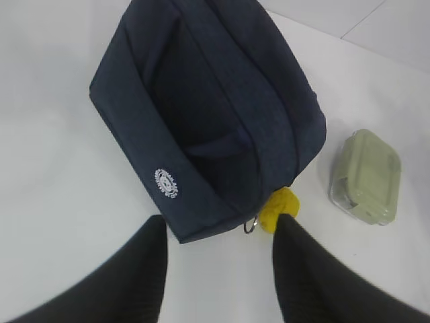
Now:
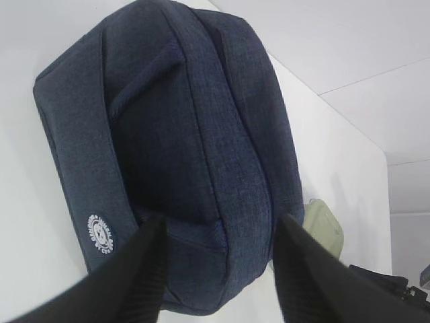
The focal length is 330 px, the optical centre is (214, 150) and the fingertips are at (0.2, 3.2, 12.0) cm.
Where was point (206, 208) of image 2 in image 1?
[228, 119]
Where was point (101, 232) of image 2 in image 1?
[166, 181]
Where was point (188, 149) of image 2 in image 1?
[204, 81]
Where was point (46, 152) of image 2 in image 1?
[111, 142]
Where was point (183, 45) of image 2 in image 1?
[177, 4]
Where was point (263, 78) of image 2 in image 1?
[257, 18]
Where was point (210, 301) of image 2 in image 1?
[255, 195]
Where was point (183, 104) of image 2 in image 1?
[191, 49]
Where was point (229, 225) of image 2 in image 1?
[250, 126]
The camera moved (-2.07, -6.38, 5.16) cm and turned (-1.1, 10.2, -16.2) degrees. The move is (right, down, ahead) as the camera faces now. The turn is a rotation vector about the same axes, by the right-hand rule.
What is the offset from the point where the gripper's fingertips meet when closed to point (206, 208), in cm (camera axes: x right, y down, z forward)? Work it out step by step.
Match in image 1: (228, 119)
Lens distortion: small
Without the rotation = (228, 119) rotated by (1.1, -10.2, 16.2) degrees = (179, 109)
Disparity in y = 109 - 208 = -99 px
Pixels from centre = 109 - 150 = -41 px
Depth = (focal length * move down - pixels from centre * move ahead) / disparity = (330 * (-6.38) - (-41) * 5.16) / (-99) = (-2105.4 - (-211.56)) / (-99) = -1893.84 / (-99) = 19.1 cm
Right of the camera = (x - centre x) * depth / focal length = (206 - 214) * 19.1 / 330 = -0.5 cm
Down from the camera = (y - centre y) * depth / focal length = (208 - 150) * 19.1 / 330 = 3.4 cm
From the fingertips = (right, down, depth) - fingertips = (-0.5, 3.4, 19.1) - (0.2, 3.2, 12.0) = (-0.7, 0.2, 7.1) cm
Would the fingertips close on that exact spot? no
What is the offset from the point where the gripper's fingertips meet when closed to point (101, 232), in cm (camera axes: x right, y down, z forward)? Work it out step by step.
Match in image 1: (166, 181)
Lens distortion: small
Without the rotation = (166, 181) rotated by (1.1, -10.2, 16.2) degrees = (98, 152)
Disparity in y = 152 - 232 = -80 px
Pixels from centre = 152 - 150 = 2 px
Depth = (focal length * move down - pixels from centre * move ahead) / disparity = (330 * (-6.38) - 2 * 5.16) / (-80) = (-2105.4 - 10.32) / (-80) = -2115.72 / (-80) = 26.4 cm
Right of the camera = (x - centre x) * depth / focal length = (101 - 214) * 26.4 / 330 = -9.0 cm
Down from the camera = (y - centre y) * depth / focal length = (232 - 150) * 26.4 / 330 = 6.6 cm
From the fingertips = (right, down, depth) - fingertips = (-9.0, 6.6, 26.4) - (0.2, 3.2, 12.0) = (-9.2, 3.4, 14.4) cm
Would the fingertips close on that exact spot? no
